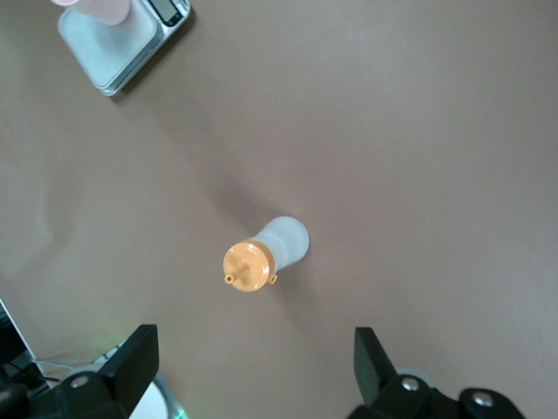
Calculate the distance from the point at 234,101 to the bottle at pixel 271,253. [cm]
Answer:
The Euclidean distance from the point at 234,101 to the bottle at pixel 271,253 measures 25.9 centimetres.
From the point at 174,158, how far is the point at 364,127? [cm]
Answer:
The distance separating the point at 174,158 and the point at 364,127 is roughly 30.2 centimetres.
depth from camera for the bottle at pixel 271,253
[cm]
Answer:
In this image, the depth of the bottle at pixel 271,253 is roughly 36.9 centimetres.
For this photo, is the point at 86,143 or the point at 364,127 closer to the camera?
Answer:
Between the point at 86,143 and the point at 364,127, the lens is nearest to the point at 364,127.
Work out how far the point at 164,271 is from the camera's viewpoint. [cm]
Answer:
The point at 164,271 lies at roughly 58.1 centimetres from the camera.
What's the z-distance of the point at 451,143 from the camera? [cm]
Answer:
Relative to the camera, the point at 451,143 sits at a depth of 42.8 centimetres.
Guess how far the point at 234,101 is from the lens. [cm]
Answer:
The distance between the lens and the point at 234,101 is 50.8 centimetres.
